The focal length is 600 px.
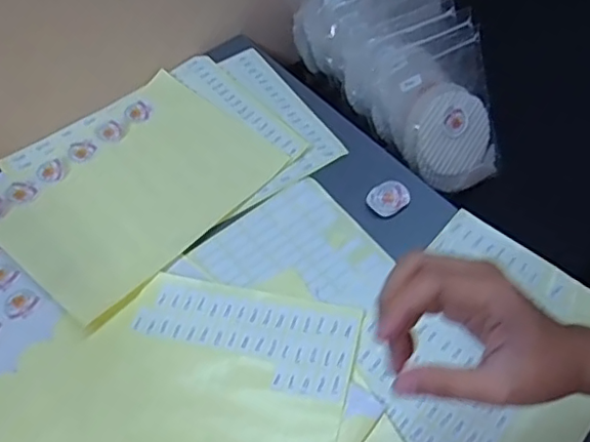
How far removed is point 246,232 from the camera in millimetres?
483

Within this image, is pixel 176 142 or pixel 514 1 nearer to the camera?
pixel 176 142

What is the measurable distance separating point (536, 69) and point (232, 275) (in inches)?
42.76

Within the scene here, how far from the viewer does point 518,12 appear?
1127 millimetres

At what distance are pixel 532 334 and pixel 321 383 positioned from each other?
0.532 feet

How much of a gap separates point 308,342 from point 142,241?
0.536ft

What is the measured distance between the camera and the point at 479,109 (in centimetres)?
55.0

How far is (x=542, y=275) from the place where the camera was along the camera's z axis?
439 mm

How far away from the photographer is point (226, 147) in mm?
537

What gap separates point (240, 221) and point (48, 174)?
0.17 m

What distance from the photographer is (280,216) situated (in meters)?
0.48

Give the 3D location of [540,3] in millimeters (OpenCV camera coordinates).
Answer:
(464, -410, 1103)

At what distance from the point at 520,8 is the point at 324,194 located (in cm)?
83.2

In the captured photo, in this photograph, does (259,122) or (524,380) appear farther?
(259,122)

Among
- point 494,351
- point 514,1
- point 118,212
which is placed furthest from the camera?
point 514,1

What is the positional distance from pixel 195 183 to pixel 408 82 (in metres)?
0.20

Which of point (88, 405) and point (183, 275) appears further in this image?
point (183, 275)

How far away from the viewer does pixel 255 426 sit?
38.5cm

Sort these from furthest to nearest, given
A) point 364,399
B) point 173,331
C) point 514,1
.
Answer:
point 514,1 > point 173,331 > point 364,399

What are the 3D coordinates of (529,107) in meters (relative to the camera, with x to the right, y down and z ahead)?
(0.569, -0.277, 1.411)

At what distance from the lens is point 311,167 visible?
515mm

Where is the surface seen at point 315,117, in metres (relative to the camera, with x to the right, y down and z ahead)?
(0.020, -0.093, 0.543)

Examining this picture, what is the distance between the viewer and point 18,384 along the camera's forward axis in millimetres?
417
